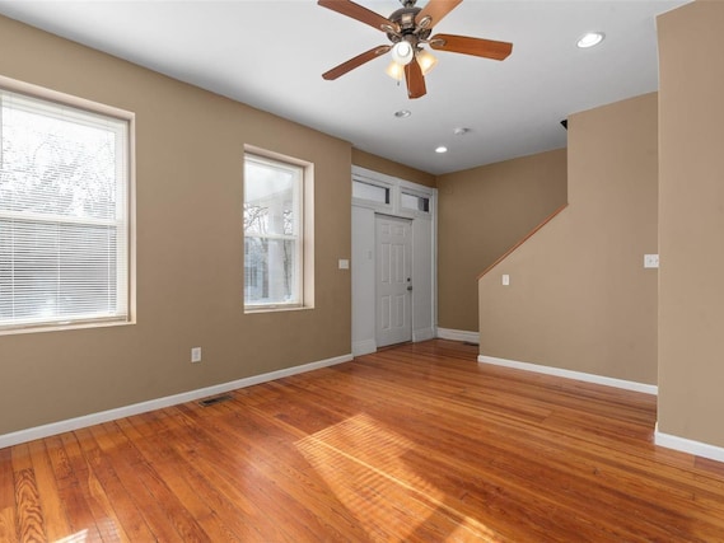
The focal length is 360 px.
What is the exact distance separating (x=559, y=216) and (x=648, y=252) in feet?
2.90

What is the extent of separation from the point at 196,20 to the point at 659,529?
3861 mm

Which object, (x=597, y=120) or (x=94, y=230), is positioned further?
(x=597, y=120)

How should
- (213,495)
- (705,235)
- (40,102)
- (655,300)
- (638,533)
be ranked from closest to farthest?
(638,533) < (213,495) < (705,235) < (40,102) < (655,300)

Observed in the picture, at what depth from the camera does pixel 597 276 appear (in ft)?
12.5

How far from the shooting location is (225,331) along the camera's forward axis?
3536mm

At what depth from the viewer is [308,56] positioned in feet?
9.43

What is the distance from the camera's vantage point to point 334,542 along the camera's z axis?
5.12ft

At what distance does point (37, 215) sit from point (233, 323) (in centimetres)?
171

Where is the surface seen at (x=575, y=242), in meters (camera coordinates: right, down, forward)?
(2.32, -0.32, 3.94)

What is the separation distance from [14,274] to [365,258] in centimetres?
367

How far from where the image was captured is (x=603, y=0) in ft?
7.46

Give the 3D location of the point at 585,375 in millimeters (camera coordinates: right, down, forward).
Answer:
(2374, 1109, 3858)

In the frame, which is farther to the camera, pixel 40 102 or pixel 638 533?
pixel 40 102

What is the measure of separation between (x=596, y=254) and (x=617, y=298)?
483 mm

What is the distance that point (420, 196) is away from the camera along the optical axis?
6194mm

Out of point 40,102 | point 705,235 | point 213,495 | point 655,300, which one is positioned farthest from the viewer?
point 655,300

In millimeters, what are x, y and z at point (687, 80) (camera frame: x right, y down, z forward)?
(2069, -1212, 2314)

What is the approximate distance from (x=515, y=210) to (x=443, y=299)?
6.17ft

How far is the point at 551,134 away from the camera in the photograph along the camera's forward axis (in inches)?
177

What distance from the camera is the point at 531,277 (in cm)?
428

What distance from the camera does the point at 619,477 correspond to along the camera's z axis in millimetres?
2042

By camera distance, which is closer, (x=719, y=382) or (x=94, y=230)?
(x=719, y=382)
